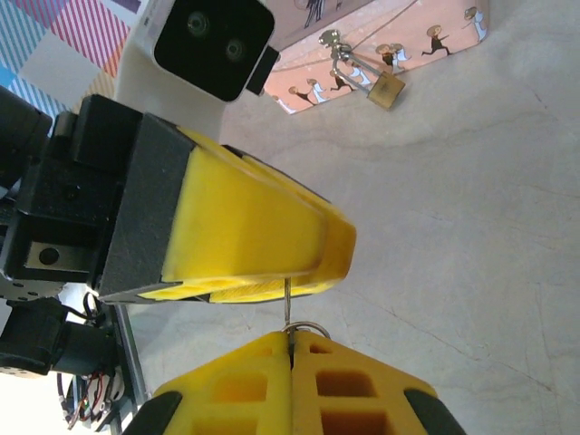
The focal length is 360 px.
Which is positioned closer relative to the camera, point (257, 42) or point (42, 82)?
point (257, 42)

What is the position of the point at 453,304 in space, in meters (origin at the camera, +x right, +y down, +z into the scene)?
(0.113, 0.057, 0.238)

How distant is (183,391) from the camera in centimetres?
6.4

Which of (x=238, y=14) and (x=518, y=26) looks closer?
(x=238, y=14)

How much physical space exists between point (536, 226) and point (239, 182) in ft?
0.728

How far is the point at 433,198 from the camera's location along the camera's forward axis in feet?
0.928

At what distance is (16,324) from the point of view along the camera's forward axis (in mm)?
392

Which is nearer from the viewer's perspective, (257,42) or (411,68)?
(257,42)

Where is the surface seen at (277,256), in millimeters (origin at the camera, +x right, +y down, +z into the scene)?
(-2, 9, 86)

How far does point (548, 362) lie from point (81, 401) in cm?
52.5

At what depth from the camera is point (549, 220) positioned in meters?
0.223

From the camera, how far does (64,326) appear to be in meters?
0.446

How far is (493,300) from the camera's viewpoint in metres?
0.224

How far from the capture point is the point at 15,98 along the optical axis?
0.554 feet

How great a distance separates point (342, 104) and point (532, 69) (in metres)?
0.185

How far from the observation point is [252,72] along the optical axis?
0.155m

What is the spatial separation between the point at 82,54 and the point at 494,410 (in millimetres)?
724

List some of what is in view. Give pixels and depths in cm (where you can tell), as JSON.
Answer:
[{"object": "slim key", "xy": [287, 304]}, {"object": "pink rectangular tin", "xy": [399, 27], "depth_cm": 32.1}, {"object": "small brass padlock", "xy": [389, 89], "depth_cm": 34.5}]
